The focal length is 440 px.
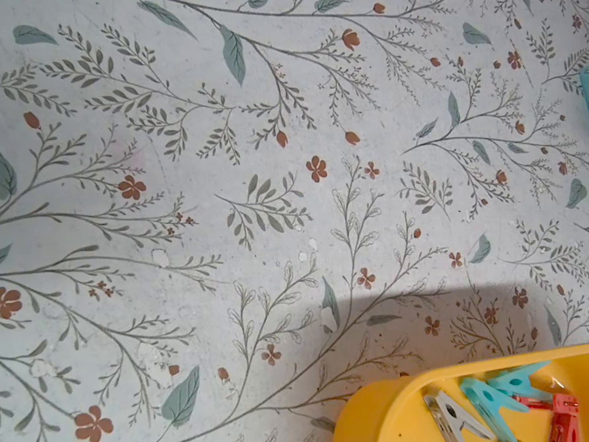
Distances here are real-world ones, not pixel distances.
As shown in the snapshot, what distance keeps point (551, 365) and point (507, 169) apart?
15.2 centimetres

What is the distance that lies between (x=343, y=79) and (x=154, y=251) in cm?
18.2

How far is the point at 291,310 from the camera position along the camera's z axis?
0.921ft

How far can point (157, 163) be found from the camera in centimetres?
26.6

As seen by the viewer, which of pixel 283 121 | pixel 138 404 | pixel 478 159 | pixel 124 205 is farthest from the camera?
pixel 478 159

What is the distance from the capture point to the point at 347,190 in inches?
12.52

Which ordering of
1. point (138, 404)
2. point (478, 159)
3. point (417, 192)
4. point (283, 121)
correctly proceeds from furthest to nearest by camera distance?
point (478, 159) > point (417, 192) > point (283, 121) > point (138, 404)

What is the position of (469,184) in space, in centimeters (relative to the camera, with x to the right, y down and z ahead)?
(13.6, -2.5, 36.7)

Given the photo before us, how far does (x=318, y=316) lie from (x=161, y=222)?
0.376 feet

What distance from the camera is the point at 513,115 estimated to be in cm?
40.5

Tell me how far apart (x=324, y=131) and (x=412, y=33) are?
0.123 meters

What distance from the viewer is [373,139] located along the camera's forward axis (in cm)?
33.7

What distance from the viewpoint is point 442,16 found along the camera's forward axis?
1.292 ft

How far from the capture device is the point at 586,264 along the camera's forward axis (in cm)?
40.4

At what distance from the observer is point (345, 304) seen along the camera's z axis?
0.297 meters

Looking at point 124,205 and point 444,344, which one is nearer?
point 124,205

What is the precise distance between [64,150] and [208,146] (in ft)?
0.276

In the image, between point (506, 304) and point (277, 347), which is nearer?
point (277, 347)

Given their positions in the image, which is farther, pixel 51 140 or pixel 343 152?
pixel 343 152

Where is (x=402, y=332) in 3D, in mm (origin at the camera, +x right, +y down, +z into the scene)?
(74, 75, 310)

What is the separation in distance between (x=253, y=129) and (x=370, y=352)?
16.0 centimetres

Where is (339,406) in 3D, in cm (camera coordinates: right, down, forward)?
(2.8, 11.3, 27.9)

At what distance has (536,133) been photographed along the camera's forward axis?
0.412 meters
